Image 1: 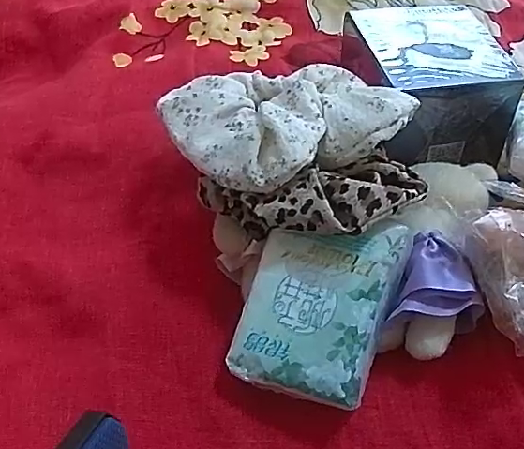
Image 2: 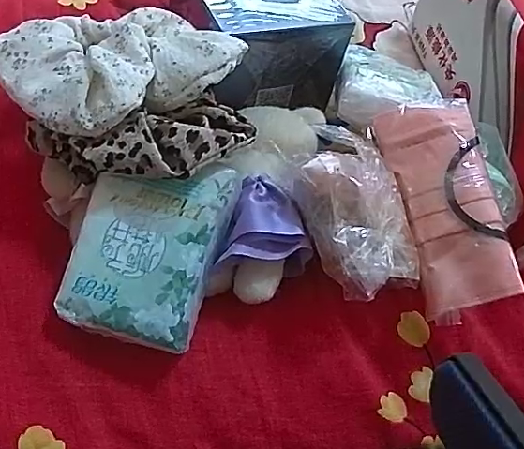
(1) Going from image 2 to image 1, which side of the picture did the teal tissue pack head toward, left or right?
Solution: Right
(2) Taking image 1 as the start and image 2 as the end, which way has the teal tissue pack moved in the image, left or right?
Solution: Left
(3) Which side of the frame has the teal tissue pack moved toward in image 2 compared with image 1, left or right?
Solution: Left
